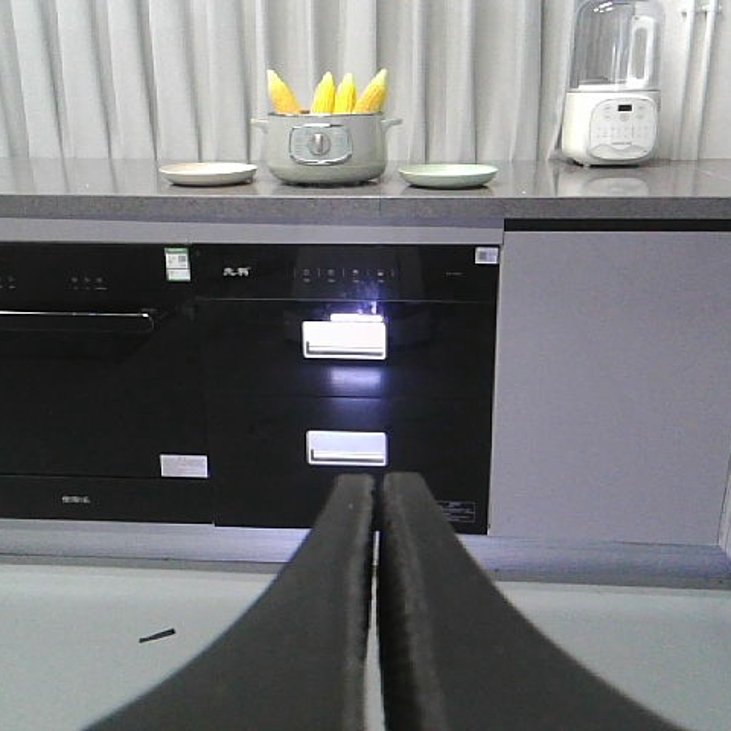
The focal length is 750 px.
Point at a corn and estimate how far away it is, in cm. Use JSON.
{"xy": [372, 99], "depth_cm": 149.1}
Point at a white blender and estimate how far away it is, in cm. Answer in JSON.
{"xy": [612, 92], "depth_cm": 167.9}
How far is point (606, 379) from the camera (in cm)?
145.2
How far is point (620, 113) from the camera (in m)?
1.679
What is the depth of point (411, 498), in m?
0.106
